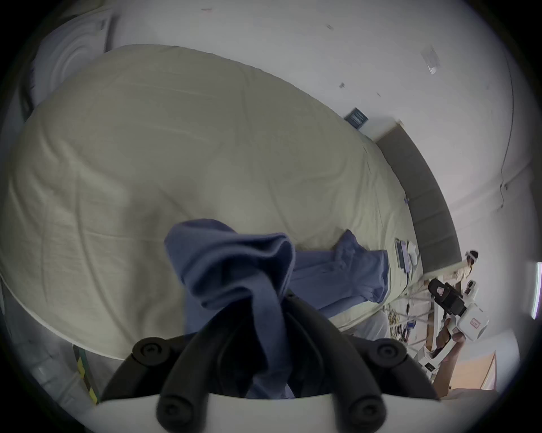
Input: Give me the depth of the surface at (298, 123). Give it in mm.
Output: The camera is 511 mm from the surface at (298, 123).
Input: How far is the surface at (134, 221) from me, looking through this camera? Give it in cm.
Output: Around 18.1 cm.
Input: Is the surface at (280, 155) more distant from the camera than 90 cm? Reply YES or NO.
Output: NO.
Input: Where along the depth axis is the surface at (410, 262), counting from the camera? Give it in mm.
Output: Maybe 624 mm.
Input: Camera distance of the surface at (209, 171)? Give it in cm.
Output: Its depth is about 27.3 cm.
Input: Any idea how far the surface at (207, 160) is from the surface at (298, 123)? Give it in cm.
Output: My estimate is 39.5 cm.
